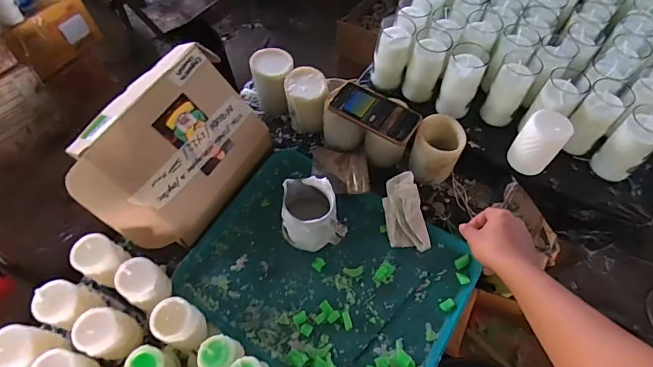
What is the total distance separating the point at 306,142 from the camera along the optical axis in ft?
2.75

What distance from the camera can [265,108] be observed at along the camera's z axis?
862mm

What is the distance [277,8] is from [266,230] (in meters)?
1.67

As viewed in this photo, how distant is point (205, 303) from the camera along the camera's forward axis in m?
0.68

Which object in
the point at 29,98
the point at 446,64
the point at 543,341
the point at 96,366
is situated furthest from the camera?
the point at 29,98

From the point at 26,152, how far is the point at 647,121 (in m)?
1.37

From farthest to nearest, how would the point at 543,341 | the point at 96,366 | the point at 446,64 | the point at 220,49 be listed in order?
the point at 220,49, the point at 446,64, the point at 96,366, the point at 543,341

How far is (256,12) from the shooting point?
2018 millimetres

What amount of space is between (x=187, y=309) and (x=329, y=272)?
0.771ft

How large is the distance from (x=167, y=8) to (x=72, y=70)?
3.629ft

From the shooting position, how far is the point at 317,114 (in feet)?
2.59

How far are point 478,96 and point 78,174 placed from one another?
708 millimetres

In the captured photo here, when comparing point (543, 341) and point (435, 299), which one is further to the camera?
point (435, 299)

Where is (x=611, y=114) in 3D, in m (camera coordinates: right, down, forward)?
(0.474, -0.115, 0.679)

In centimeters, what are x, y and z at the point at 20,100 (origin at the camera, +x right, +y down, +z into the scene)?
(-76.0, -20.6, 101.5)

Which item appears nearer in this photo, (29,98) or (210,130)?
(210,130)

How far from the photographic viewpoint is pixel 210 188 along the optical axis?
2.323 ft

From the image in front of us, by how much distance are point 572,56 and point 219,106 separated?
25.24 inches

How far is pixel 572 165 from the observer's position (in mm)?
743

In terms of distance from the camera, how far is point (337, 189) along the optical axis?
74.6cm

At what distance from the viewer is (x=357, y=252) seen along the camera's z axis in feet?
2.34

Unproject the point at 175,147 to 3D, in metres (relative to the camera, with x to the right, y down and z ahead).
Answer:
(-0.245, -0.058, 0.661)

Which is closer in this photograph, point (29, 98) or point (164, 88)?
point (164, 88)
